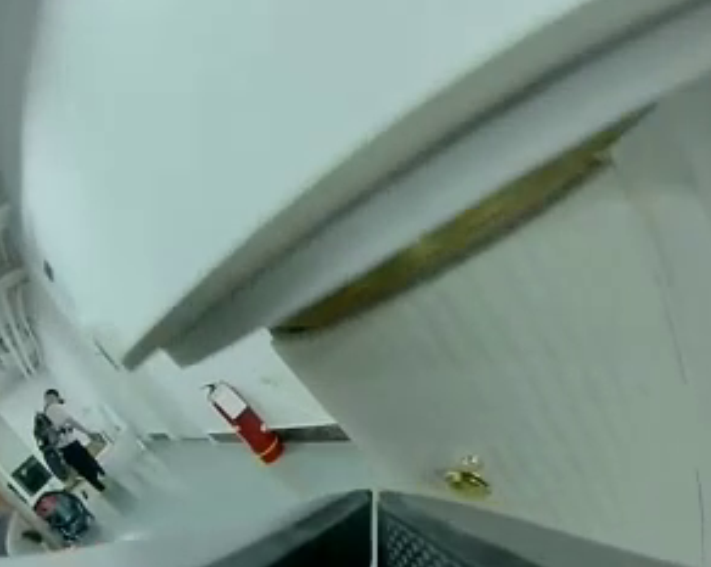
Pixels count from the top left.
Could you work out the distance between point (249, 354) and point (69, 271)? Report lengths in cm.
174.3 cm
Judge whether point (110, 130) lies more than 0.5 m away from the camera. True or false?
true
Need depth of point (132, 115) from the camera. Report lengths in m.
1.042 m
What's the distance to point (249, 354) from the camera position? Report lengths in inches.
56.1 in
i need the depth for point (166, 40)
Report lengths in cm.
82.3 cm
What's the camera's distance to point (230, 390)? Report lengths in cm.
162.9 cm
